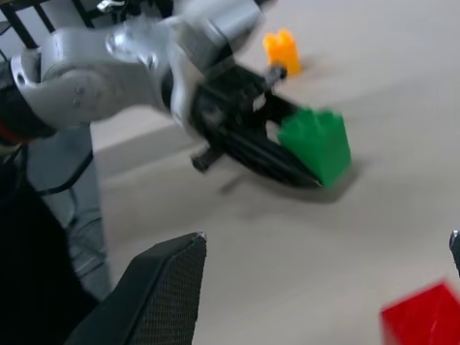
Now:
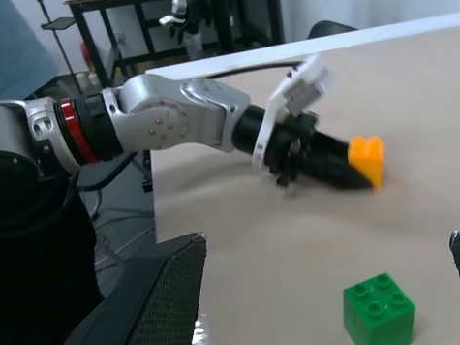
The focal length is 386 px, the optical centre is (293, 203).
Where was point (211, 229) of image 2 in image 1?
[156, 179]
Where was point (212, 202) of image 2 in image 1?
[155, 154]
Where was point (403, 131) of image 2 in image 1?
[347, 52]
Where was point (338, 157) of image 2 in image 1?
moved
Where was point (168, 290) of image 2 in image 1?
on the gripper
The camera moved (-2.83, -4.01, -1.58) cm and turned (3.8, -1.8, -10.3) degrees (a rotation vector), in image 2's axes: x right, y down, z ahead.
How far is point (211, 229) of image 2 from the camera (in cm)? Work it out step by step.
Match in image 1: (156, 179)
Lens distortion: small
Without the rotation = (156, 179) rotated by (-3.8, 1.8, 10.3) degrees = (174, 182)
Disparity in y = 182 - 229 = -47 px
Pixels from centre = 182 - 203 = -21 px
Depth = (focal length * move down - pixels from centre * move ahead) / disparity = (386 * (-4.01) - (-21) * (-1.58)) / (-47) = (-1547.86 - 33.18) / (-47) = -1581.04 / (-47) = 33.6 cm
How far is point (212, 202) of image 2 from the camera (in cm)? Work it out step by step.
Match in image 1: (155, 154)
Lens distortion: small
Without the rotation = (155, 154) rotated by (-3.8, 1.8, 10.3) degrees = (178, 158)
Disparity in y = 158 - 202 = -44 px
Pixels from centre = 158 - 203 = -45 px
Depth = (focal length * move down - pixels from centre * move ahead) / disparity = (386 * (-4.01) - (-45) * (-1.58)) / (-44) = (-1547.86 - 71.1) / (-44) = -1618.96 / (-44) = 36.8 cm
